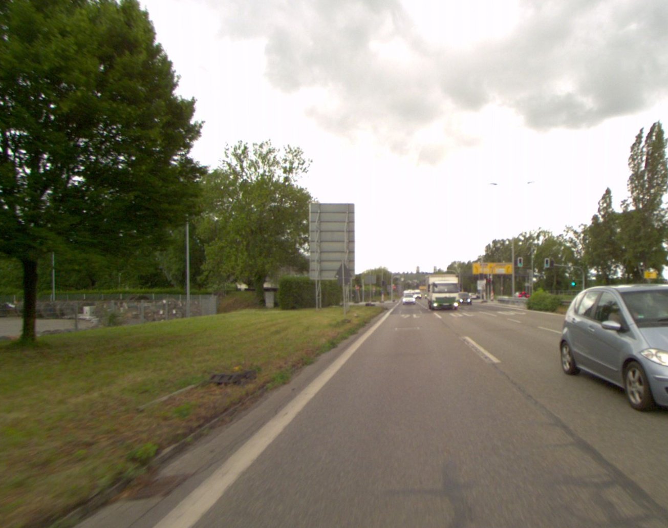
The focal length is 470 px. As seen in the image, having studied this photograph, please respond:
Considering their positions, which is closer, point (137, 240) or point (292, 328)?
point (137, 240)

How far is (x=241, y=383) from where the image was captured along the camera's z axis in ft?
26.0

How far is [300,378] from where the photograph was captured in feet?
31.9

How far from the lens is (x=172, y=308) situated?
34.5m

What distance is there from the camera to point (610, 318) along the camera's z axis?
23.7 feet

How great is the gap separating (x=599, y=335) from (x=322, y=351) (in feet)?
26.5

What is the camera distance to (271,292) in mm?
43037

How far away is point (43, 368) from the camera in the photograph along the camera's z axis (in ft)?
33.9

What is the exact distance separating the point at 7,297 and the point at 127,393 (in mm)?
67339

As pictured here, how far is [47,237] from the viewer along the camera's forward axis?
11584 millimetres

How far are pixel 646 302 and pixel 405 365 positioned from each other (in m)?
4.91

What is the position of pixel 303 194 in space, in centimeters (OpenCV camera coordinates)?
(-216, -567, 4065)

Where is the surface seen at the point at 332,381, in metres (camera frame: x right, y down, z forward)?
(0.04, 2.28, 8.96)

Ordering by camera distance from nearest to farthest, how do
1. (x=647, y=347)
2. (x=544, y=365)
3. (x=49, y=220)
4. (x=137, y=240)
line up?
(x=647, y=347)
(x=544, y=365)
(x=49, y=220)
(x=137, y=240)

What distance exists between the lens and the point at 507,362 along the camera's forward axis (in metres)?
9.66

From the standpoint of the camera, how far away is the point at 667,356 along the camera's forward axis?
533 cm

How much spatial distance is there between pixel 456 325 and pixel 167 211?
40.8 ft

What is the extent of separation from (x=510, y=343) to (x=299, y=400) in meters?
7.84

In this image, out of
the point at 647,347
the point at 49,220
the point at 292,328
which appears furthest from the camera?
the point at 292,328

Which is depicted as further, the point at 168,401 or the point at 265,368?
the point at 265,368

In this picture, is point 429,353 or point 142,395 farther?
point 429,353

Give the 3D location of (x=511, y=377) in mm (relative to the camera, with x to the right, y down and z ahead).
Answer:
(3264, 2084, 7998)

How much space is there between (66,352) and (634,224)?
55.4 metres
